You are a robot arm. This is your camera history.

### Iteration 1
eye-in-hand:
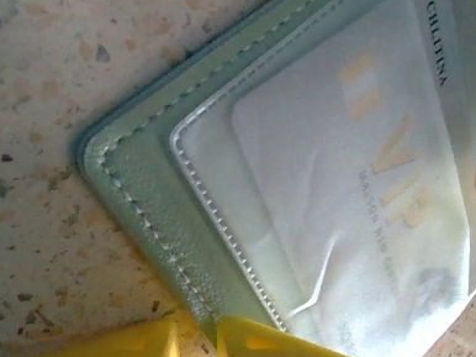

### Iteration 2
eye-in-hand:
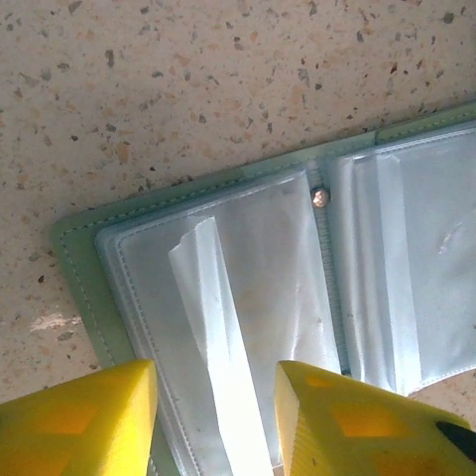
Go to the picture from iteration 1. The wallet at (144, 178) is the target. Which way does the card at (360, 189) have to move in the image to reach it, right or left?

left

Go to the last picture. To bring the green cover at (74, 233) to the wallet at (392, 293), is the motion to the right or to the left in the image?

right

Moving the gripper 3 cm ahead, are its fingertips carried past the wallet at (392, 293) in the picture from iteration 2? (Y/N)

N.

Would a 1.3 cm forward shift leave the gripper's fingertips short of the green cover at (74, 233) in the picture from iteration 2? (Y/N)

Y.

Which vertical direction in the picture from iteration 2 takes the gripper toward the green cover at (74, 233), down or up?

up

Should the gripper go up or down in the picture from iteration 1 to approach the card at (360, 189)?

up

